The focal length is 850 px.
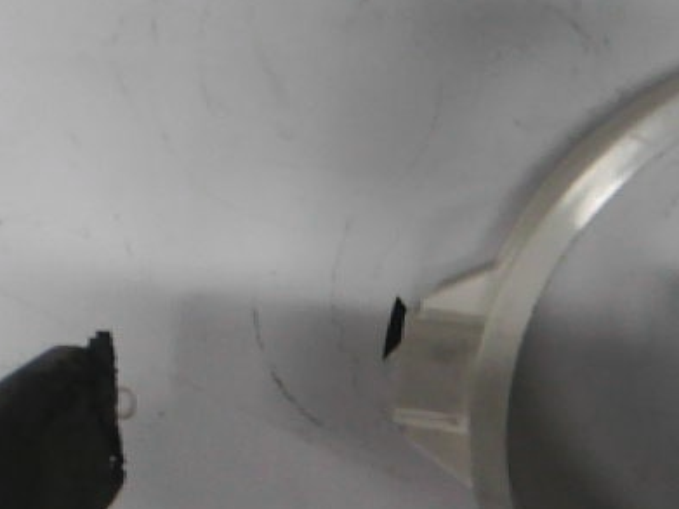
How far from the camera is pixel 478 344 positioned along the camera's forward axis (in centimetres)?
13.4

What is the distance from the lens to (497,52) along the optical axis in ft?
0.46

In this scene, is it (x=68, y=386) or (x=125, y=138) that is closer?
(x=68, y=386)

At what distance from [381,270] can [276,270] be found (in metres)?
0.02

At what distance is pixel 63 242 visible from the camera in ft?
0.51

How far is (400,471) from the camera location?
0.15 m

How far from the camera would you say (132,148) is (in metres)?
0.15

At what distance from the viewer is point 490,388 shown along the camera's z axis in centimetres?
13.3

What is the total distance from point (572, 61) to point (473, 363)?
53mm

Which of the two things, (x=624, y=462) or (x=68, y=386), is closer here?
(x=68, y=386)

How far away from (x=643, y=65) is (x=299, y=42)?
0.189ft

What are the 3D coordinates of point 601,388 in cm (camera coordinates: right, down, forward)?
(4.6, 2.3, 14.7)

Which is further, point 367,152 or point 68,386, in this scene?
point 367,152

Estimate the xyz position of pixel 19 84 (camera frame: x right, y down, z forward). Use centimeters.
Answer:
(-5.5, -2.9, 15.0)

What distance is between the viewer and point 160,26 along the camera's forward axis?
0.15m

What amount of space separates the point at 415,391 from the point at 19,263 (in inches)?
2.90

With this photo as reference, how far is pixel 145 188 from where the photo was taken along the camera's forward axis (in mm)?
151

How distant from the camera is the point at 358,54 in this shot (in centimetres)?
14.2

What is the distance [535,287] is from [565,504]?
0.04 meters

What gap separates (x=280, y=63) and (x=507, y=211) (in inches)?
1.82

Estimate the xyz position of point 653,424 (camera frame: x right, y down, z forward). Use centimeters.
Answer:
(5.5, 3.0, 14.7)
